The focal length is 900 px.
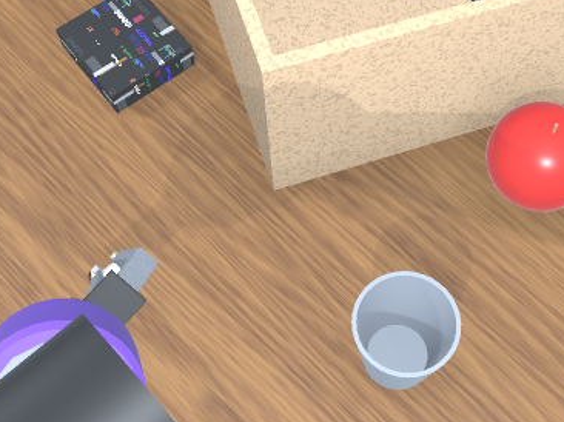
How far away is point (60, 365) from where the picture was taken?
0.962ft

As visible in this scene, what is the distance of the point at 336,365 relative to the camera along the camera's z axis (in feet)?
2.15

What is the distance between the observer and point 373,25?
0.77 metres

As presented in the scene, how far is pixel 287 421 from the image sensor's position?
64.1 cm

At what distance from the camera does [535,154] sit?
637mm

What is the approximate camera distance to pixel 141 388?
0.934 ft

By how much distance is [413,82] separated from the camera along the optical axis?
62.6 centimetres

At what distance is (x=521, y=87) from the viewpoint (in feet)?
2.24

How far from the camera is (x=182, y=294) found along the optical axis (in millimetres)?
681
